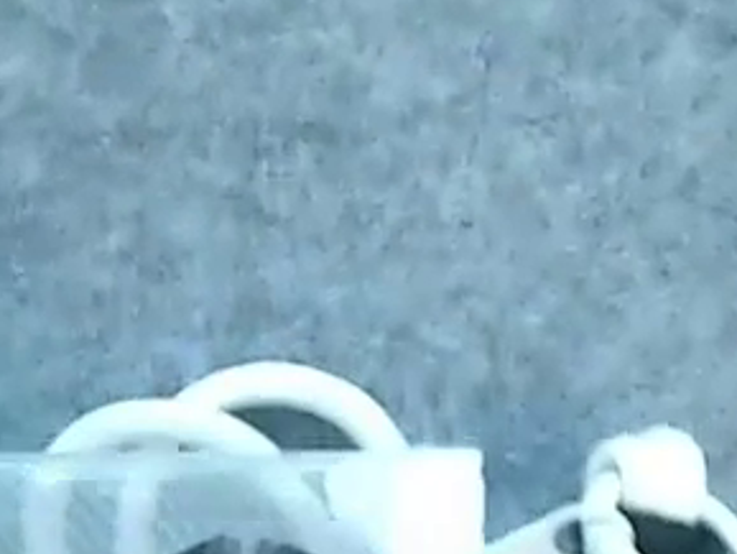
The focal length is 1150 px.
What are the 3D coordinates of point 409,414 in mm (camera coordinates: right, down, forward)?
(5, 18, 150)

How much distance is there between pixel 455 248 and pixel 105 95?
2.23 inches

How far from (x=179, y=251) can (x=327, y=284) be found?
22 mm

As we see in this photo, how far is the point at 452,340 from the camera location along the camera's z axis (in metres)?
0.15

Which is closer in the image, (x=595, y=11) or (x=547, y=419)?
(x=547, y=419)

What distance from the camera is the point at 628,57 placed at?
0.17m

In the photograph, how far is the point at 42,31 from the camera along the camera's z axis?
6.88 inches

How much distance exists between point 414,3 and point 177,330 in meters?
0.06

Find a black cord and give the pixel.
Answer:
(664, 542)

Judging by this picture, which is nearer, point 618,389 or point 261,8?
point 618,389

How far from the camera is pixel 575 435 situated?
14.8 cm

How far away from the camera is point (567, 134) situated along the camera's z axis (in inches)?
6.40

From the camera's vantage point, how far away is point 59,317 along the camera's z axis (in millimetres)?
159

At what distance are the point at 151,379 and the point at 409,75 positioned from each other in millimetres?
57

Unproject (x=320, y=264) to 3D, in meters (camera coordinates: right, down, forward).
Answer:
(-0.007, -0.002, 0.159)

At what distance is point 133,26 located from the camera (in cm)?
17.4

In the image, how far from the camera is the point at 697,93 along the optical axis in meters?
0.16
